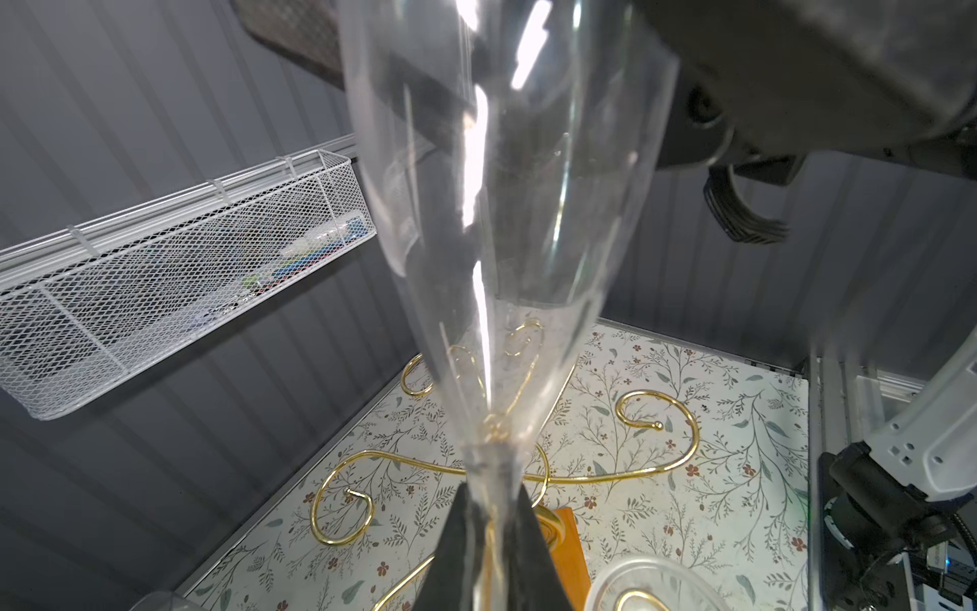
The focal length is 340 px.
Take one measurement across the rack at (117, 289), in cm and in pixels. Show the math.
Physical span ≈ 17.0 cm
Opposite edges: (155, 200), (202, 335)
Span in the image = sqrt((202 - 155)^2 + (335 - 200)^2) = 143 px
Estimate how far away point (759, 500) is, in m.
0.479
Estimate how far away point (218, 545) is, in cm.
57.6
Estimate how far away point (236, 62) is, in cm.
45.3
